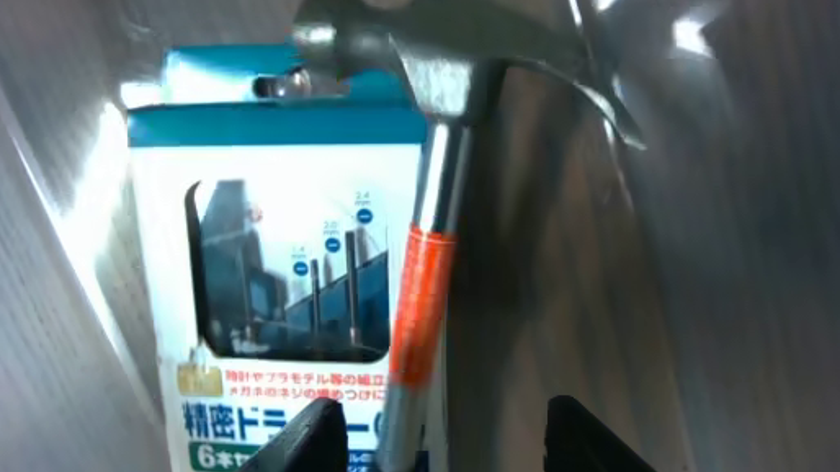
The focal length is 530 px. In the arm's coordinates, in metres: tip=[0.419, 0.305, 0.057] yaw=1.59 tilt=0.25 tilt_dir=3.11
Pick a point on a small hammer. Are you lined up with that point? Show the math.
Small hammer: at (428, 265)
Going straight down, the gripper lands at: (434, 380)
Gap right in the picture ≈ -0.001 m
Gap up in the picture ≈ 0.027 m
Picture right, in the arm's axes = (cos(yaw), sin(yaw)) = (cos(1.59), sin(1.59)) = (-0.019, 1.000)
Picture up, in the arm's axes = (-sin(yaw), cos(yaw)) = (-1.000, -0.019)
Move = gap right × picture right + gap up × picture up = -0.001 × (-0.019, 1.000) + 0.027 × (-1.000, -0.019) = (-0.027, -0.002) m
Goal = tip + move = (0.419, 0.305) + (-0.027, -0.002) = (0.392, 0.303) m
Distance to move = √((-0.027)² + (-0.002)²) = 0.027 m
Lined up (within 0.02 m)? 0.027 ≥ 0.02, so no
